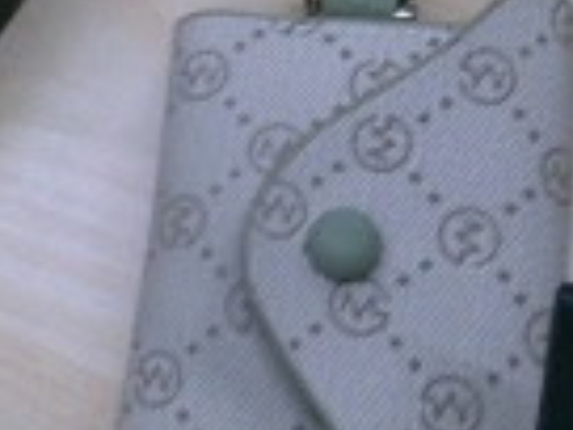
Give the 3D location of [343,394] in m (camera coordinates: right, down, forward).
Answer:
(0.007, 0.024, 0.126)

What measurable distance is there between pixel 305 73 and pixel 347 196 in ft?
0.07

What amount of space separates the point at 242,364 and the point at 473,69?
5.5 centimetres

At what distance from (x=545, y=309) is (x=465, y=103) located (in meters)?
0.03

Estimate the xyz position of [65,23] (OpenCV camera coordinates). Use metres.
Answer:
(-0.042, -0.036, 0.172)

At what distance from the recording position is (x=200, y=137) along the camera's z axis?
5.66 inches

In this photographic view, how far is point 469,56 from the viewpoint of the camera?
141mm

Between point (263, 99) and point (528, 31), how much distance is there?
0.131 feet

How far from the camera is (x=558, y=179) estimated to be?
0.14 metres

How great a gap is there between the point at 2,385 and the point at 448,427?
0.250ft

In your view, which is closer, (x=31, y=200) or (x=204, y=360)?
(x=204, y=360)

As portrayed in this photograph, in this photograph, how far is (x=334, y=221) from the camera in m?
0.13

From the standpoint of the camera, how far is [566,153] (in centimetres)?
14.4

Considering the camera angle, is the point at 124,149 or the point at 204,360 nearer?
the point at 204,360

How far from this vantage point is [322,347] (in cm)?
12.8

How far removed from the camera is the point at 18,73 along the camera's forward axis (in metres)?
0.17

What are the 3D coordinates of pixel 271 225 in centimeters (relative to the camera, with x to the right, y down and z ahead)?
(-0.3, 0.2, 13.2)

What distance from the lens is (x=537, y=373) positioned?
0.435 feet

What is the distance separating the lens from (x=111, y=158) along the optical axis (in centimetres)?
16.5

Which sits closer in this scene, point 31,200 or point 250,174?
point 250,174
